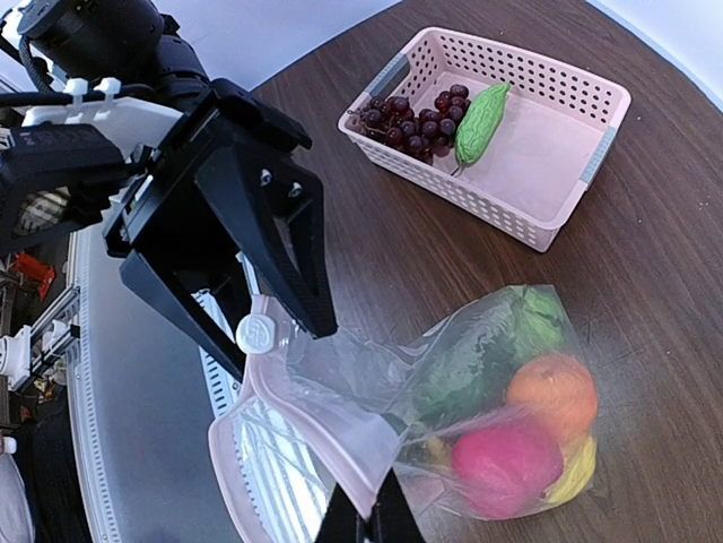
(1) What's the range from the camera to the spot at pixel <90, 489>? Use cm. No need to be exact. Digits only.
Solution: 53
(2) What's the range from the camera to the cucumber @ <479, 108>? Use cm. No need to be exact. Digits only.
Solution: 43
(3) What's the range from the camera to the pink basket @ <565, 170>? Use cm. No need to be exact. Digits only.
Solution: 41
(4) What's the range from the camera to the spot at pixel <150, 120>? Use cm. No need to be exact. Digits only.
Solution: 13
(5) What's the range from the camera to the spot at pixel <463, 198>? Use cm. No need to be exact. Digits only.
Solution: 41
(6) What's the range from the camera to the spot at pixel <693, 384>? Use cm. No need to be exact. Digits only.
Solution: 28
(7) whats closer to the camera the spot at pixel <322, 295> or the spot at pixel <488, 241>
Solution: spot at pixel <322, 295>
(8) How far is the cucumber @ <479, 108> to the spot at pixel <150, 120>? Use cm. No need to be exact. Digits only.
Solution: 40
